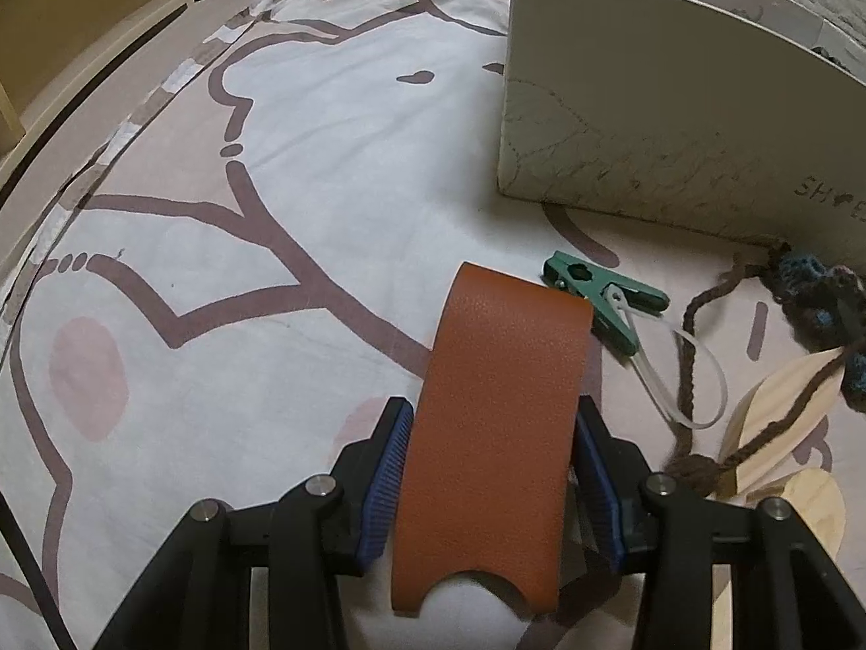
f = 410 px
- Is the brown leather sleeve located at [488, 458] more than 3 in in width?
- No
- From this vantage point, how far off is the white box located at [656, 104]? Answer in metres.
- 0.134 m
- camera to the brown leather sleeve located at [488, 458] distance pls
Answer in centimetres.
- 9.9 cm
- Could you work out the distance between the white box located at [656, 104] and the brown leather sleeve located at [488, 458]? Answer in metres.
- 0.139 m
